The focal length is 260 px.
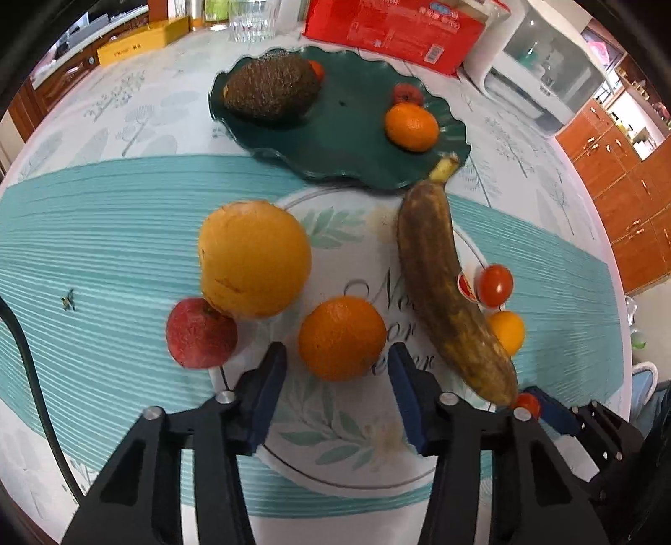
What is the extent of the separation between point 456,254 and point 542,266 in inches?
6.37

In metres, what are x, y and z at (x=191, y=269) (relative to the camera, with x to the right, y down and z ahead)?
(-0.080, -0.008, 0.130)

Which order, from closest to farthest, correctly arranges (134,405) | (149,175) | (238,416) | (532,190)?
(238,416) < (134,405) < (149,175) < (532,190)

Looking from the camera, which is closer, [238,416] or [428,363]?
[238,416]

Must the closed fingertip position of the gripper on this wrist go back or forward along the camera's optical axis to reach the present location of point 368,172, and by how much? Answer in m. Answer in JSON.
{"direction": "forward", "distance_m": 0.032}

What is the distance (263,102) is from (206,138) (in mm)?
60

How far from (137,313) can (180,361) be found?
0.167ft

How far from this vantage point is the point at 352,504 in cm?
10.4

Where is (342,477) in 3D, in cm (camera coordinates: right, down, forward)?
(0.4, 10.3, 11.0)

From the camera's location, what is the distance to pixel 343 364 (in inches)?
4.09

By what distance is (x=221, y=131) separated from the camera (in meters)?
0.168

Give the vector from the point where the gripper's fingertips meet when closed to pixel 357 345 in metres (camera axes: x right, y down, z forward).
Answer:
(0.010, -0.010, -0.027)

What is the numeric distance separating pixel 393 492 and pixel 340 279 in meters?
0.132

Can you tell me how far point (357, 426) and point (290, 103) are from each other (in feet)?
0.668

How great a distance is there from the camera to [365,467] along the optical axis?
0.374ft

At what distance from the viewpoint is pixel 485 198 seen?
0.682ft

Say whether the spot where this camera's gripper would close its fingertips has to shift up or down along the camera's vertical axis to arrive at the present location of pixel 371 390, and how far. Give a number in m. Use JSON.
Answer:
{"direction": "down", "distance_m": 0.022}

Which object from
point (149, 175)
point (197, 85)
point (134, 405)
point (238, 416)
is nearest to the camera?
point (238, 416)

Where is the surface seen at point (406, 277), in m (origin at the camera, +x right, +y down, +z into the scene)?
(0.041, -0.004, 0.141)

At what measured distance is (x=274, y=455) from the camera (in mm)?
107

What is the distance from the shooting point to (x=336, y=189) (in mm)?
168

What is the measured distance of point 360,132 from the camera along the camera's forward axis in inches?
7.39

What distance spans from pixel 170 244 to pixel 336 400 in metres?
0.130

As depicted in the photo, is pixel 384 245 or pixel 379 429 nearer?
pixel 379 429

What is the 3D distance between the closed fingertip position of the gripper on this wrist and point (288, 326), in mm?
27

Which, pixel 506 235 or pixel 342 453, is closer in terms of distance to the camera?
pixel 342 453

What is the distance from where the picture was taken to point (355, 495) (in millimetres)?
107
